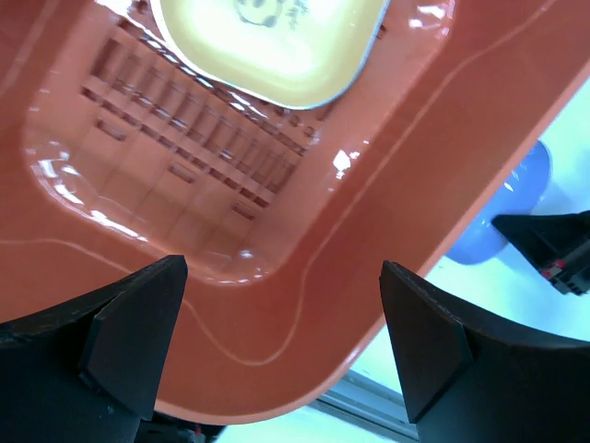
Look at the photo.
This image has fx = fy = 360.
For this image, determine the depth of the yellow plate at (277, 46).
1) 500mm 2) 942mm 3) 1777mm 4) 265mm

4

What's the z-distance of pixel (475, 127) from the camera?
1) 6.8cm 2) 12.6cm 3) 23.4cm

3

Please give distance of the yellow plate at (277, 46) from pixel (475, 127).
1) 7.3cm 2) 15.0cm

2

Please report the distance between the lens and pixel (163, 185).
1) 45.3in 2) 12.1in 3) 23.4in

2

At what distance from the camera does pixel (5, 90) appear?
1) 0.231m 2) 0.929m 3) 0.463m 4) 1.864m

1

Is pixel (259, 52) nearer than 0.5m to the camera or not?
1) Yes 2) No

1

